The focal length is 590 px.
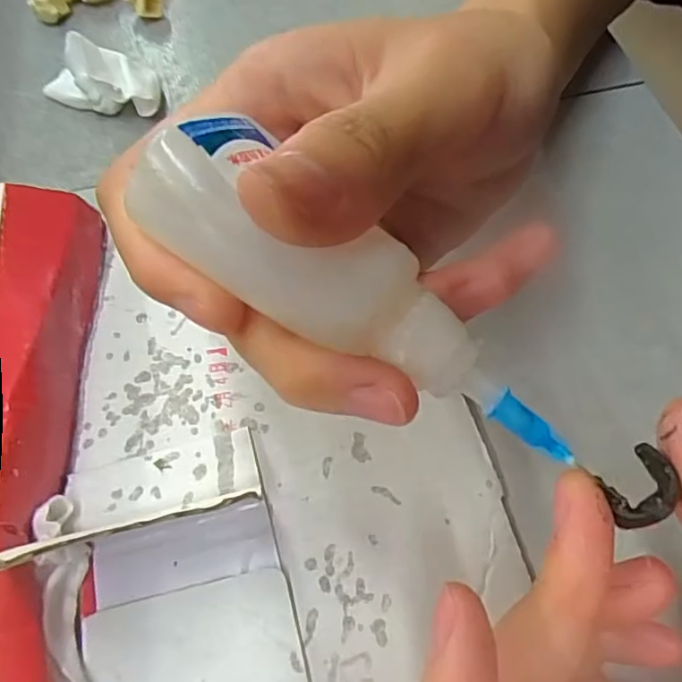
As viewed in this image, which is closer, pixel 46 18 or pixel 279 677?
pixel 279 677

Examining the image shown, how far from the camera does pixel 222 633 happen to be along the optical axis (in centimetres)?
14.9

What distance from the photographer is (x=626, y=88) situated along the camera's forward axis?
24.8 cm

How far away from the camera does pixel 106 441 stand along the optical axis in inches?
6.91

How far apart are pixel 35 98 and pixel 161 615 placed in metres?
0.209

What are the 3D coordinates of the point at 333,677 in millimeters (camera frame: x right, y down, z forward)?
(-2, 84, 148)

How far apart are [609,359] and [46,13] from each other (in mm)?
270

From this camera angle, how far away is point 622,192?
0.724 ft

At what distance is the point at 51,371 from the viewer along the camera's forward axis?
0.543ft

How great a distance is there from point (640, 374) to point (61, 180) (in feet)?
0.713

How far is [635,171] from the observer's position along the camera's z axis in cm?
22.8

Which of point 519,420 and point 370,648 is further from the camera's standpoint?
point 370,648

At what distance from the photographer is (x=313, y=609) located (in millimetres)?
155

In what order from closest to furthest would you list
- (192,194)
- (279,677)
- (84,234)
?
1. (192,194)
2. (279,677)
3. (84,234)

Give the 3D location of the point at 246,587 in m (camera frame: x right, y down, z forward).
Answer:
(-0.024, 0.064, 0.154)

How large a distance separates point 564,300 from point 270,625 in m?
0.136

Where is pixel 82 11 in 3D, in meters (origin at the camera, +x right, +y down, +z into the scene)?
(-0.116, -0.149, 0.267)

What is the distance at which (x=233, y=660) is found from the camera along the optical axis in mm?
146

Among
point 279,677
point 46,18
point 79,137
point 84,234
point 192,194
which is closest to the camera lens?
point 192,194

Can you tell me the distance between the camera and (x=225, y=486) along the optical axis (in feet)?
0.542

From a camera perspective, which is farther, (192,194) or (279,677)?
(279,677)

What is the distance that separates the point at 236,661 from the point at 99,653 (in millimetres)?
33
